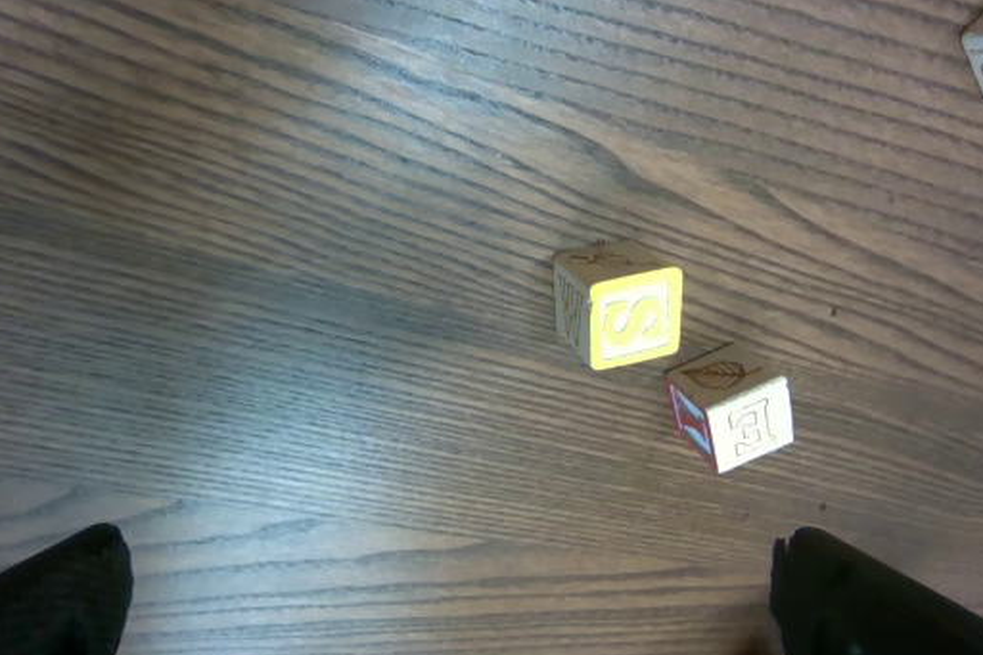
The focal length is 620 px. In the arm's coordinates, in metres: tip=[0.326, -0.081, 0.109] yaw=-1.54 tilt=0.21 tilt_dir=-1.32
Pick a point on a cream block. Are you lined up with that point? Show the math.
Cream block: at (732, 420)
Going straight down, the gripper lands at: (366, 300)
Gap right in the picture ≈ 0.122 m
Gap up in the picture ≈ -0.042 m
Picture right, in the arm's axes = (cos(yaw), sin(yaw)) = (cos(-1.54), sin(-1.54)) = (0.031, -1.000)
Picture up, in the arm's axes = (-sin(yaw), cos(yaw)) = (1.000, 0.031)
Move = gap right · picture right + gap up · picture up = 0.122 · (0.031, -1.000) + (-0.042) · (1.000, 0.031) = (-0.038, -0.123) m
New position = tip + move = (0.326, -0.081) + (-0.038, -0.123) = (0.288, -0.204) m
Distance to move = √((-0.038)² + (-0.123)²) = 0.129 m
Lined up (within 0.02 m)? 0.129 ≥ 0.02, so no
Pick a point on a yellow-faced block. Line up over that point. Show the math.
Yellow-faced block: at (619, 313)
Going straight down, the gripper lands at: (366, 300)
Gap right in the picture ≈ 0.073 m
Gap up in the picture ≈ 0.002 m
Picture right, in the arm's axes = (cos(yaw), sin(yaw)) = (cos(-1.54), sin(-1.54)) = (0.031, -1.000)
Picture up, in the arm's axes = (-sin(yaw), cos(yaw)) = (1.000, 0.031)
Move = gap right · picture right + gap up · picture up = 0.073 · (0.031, -1.000) + 0.002 · (1.000, 0.031) = (0.004, -0.073) m
New position = tip + move = (0.326, -0.081) + (0.004, -0.073) = (0.330, -0.154) m
Distance to move = √(0.004² + (-0.073)²) = 0.073 m
Lined up to begin with (within 0.02 m)? 0.073 ≥ 0.02, so no
